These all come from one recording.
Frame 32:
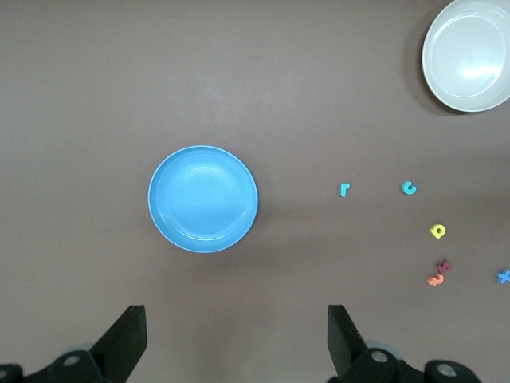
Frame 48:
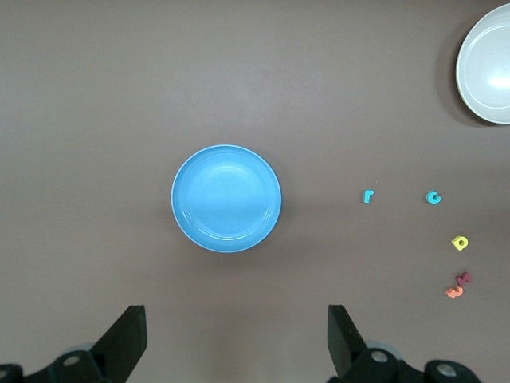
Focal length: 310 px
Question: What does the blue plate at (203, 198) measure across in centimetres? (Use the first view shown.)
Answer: 19.8 centimeters

